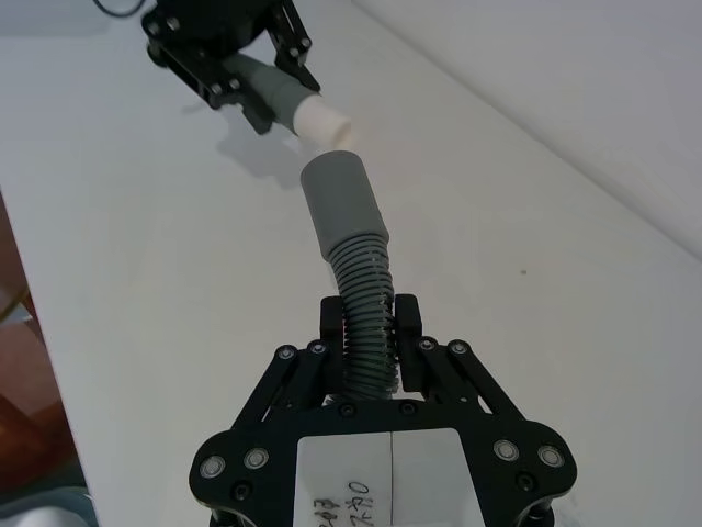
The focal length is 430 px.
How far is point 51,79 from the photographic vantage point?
1.547 feet

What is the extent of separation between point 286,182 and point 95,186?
0.551 feet

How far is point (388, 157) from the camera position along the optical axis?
16.07 inches

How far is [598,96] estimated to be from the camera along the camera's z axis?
38.6 cm

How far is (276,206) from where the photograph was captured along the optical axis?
1.200 feet

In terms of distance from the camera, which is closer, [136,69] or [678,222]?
[678,222]

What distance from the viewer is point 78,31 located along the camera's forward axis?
533mm

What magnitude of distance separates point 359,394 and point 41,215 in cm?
34.2

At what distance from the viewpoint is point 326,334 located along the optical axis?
0.517 feet

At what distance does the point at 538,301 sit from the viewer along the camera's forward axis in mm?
317

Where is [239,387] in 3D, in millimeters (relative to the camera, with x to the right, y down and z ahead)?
(-72, 78, 272)

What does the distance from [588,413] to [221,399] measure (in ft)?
0.756

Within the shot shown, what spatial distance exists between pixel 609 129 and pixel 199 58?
35.7 centimetres

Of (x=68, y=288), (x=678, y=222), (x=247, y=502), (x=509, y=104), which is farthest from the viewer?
(x=509, y=104)

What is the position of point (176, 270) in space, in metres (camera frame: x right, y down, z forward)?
(-0.134, 0.005, 0.325)

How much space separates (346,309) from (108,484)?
0.185 metres

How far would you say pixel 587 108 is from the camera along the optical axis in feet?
1.307

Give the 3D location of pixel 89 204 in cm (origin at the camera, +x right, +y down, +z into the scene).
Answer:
(-22.4, -5.0, 36.3)

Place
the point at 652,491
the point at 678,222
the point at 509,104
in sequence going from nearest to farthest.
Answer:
the point at 652,491 → the point at 678,222 → the point at 509,104

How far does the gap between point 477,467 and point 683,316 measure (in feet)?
0.988

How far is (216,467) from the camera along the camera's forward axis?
10.3 centimetres

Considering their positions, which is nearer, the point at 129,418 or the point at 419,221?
the point at 129,418

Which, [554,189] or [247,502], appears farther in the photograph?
[554,189]
